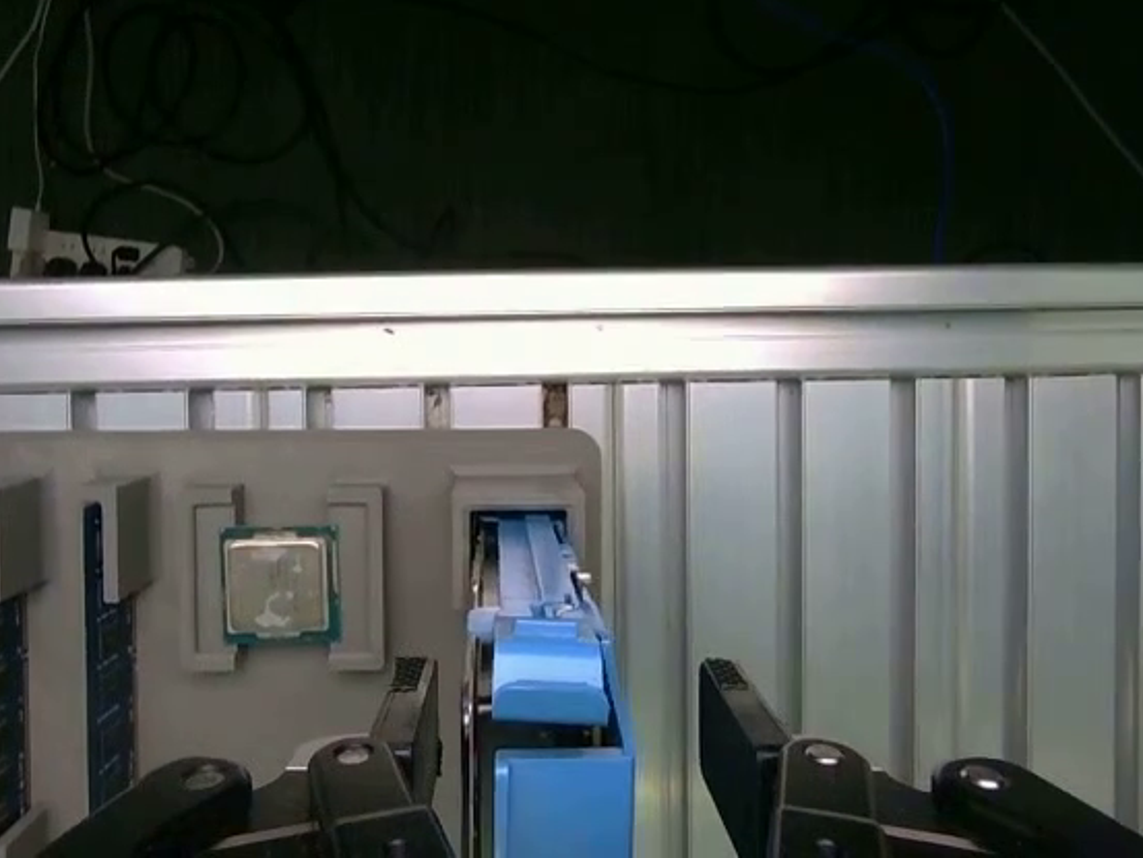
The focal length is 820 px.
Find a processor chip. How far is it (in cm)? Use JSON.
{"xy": [282, 586], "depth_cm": 25.6}
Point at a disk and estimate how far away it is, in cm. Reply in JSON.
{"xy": [546, 755], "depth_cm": 12.0}
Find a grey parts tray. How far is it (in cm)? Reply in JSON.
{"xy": [277, 474], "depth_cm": 26.7}
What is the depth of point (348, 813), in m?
0.093
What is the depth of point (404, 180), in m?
1.099
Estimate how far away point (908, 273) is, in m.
0.277
